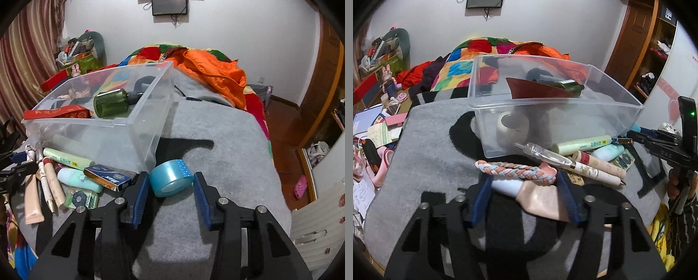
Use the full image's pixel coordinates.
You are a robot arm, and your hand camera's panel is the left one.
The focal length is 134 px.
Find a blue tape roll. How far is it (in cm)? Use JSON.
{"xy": [170, 175], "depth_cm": 10.5}
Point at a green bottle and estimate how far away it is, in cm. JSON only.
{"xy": [112, 103], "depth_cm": 19.0}
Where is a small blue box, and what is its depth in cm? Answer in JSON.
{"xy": [107, 176], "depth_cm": 11.8}
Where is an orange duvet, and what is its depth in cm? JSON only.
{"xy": [215, 71], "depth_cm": 38.6}
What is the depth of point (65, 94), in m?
0.226
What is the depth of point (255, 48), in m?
1.080
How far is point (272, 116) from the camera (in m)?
1.253
